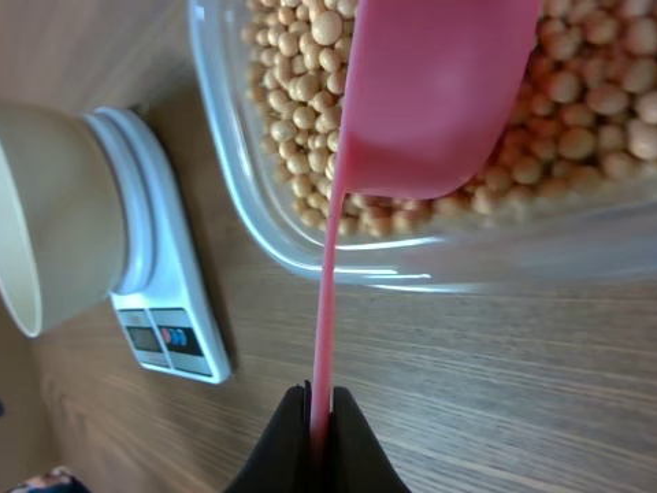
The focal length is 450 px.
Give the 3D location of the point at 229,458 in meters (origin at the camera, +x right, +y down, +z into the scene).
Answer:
(-0.082, 0.175, 0.364)

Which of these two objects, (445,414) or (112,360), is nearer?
(445,414)

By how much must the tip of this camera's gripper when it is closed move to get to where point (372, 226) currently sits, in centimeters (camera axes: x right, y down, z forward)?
(1.5, -4.0, 3.4)

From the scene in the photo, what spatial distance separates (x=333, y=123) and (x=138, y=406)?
1.575 feet

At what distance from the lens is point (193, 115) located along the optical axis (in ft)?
0.931

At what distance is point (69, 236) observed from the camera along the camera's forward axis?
258mm

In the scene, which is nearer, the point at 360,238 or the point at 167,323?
the point at 360,238

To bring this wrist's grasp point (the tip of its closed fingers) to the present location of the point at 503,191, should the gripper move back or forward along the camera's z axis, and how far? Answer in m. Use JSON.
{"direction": "forward", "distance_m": 0.019}

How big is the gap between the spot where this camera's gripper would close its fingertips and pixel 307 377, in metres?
0.174

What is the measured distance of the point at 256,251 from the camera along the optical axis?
0.270m

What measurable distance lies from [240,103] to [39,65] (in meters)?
0.469

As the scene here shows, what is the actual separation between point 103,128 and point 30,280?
0.151m

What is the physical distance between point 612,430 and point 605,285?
0.168 ft

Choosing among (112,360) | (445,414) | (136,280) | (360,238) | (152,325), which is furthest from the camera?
(112,360)

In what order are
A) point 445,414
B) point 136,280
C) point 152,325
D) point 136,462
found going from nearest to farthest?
point 445,414
point 136,280
point 152,325
point 136,462

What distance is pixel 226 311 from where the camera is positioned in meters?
0.311

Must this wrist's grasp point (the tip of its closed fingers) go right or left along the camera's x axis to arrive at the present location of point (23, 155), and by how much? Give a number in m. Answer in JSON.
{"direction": "left", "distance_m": 0.168}

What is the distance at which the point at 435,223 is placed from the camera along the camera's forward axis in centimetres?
12.2

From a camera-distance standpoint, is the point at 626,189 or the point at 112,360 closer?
the point at 626,189

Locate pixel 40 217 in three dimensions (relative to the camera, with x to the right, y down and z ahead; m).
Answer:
(-0.161, -0.016, 0.243)

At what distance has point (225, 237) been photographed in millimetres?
291

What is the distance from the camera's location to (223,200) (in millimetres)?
282

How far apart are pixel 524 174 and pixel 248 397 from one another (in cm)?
26.5

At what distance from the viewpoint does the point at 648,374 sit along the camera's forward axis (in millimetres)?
140

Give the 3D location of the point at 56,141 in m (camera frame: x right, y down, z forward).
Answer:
(-0.165, -0.064, 0.264)

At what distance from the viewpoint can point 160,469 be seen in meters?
0.494

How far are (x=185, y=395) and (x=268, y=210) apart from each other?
31.4 cm
